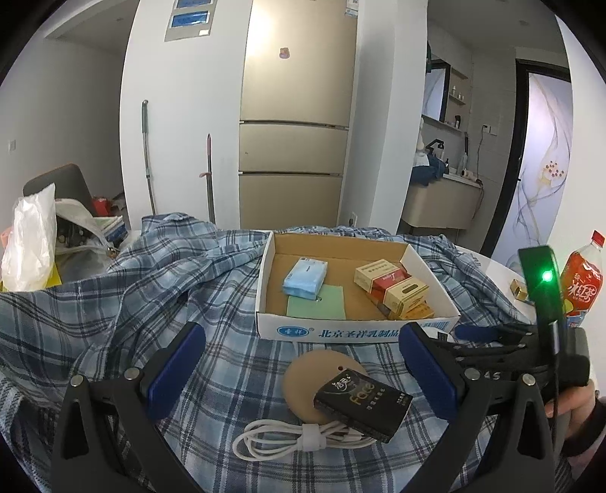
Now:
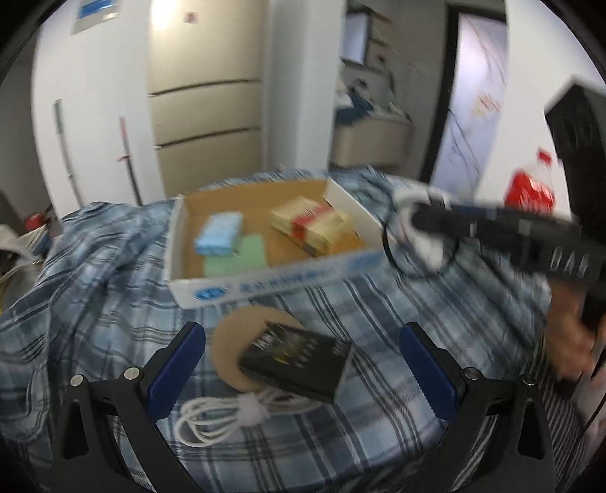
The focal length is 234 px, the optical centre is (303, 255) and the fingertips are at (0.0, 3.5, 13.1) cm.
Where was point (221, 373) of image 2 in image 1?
[289, 402]
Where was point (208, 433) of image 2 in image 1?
[261, 450]
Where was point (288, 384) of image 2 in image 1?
[355, 421]
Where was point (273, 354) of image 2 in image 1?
[348, 394]
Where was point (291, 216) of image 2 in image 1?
[373, 276]
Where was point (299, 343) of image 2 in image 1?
[369, 390]
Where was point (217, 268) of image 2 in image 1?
[299, 309]
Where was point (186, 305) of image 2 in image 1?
[266, 336]
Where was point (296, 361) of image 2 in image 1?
[367, 404]
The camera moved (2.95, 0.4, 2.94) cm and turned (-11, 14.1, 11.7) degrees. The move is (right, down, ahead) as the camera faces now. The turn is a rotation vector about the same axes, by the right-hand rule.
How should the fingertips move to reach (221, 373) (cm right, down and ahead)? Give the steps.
In image 1: (289, 402)
Lens distortion: too large to triangulate
Depth ≈ 14.9 cm
Right of the camera ≈ -6.0 cm
Down from the camera ≈ 8.7 cm
Offset = (right, down, depth) − fingertips = (-6.0, 8.7, 14.9) − (0.0, 3.5, 13.1) = (-6.0, 5.2, 1.8) cm
Would the fingertips close on that exact spot? no
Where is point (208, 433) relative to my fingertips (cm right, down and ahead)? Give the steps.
In image 1: (261, 450)
Lens distortion: too large to triangulate
Depth ≈ 12.0 cm
Right of the camera ≈ -6.8 cm
Down from the camera ≈ 12.7 cm
Offset = (right, down, depth) − fingertips = (-6.8, 12.7, 12.0) − (0.0, 3.5, 13.1) = (-6.8, 9.2, -1.1) cm
Would the fingertips close on that exact spot? no
